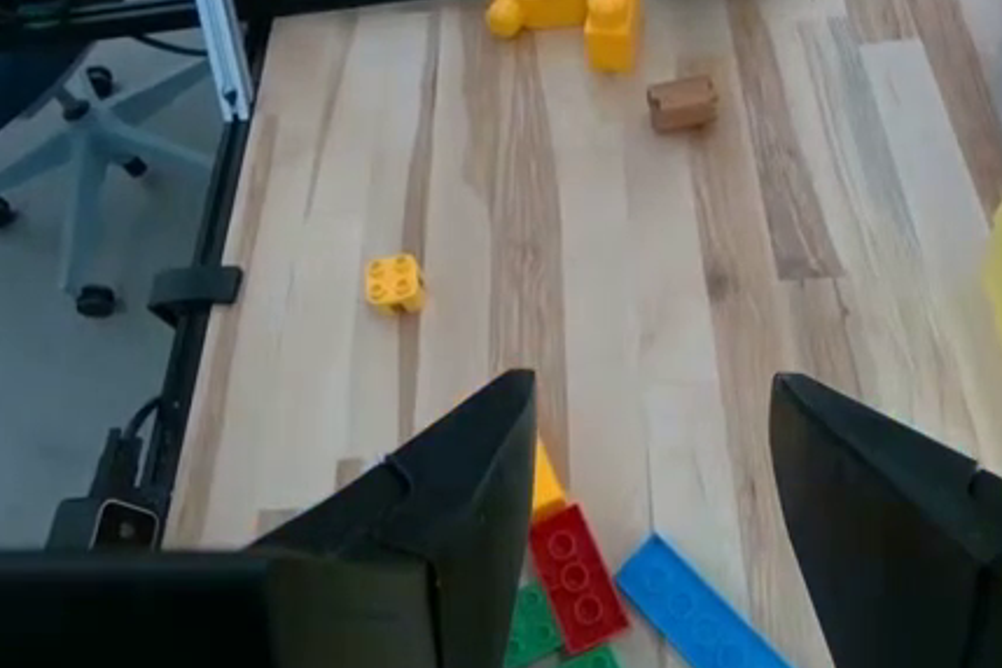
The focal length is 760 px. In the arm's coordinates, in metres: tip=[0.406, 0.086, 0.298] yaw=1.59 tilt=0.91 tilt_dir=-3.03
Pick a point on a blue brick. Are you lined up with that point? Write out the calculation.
Blue brick: at (715, 641)
Going straight down, the gripper lands at: (677, 632)
Gap right in the picture ≈ 0.018 m
Gap up in the picture ≈ -0.004 m
Picture right, in the arm's axes = (cos(yaw), sin(yaw)) = (cos(1.59), sin(1.59)) = (-0.019, 1.000)
Picture up, in the arm's axes = (-sin(yaw), cos(yaw)) = (-1.000, -0.019)
Move = gap right × picture right + gap up × picture up = 0.018 × (-0.019, 1.000) + (-0.004) × (-1.000, -0.019) = (0.004, 0.018) m
New position = tip + move = (0.406, 0.086) + (0.004, 0.018) = (0.410, 0.104) m
Length of the move = √(0.004² + 0.018²) = 0.018 m
Lined up (within 0.02 m)? 0.018 < 0.02, so yes
